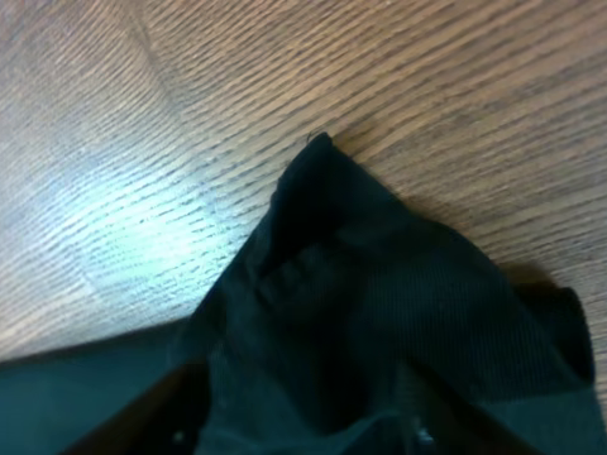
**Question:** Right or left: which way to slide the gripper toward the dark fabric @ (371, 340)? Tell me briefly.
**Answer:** The dark fabric @ (371, 340) is positioned to the gripper's right.

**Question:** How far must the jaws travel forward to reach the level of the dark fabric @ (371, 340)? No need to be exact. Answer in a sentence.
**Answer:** Projected onto the approach axis, the distance from the fingertips to the dark fabric @ (371, 340) comes to 0.03 metres.

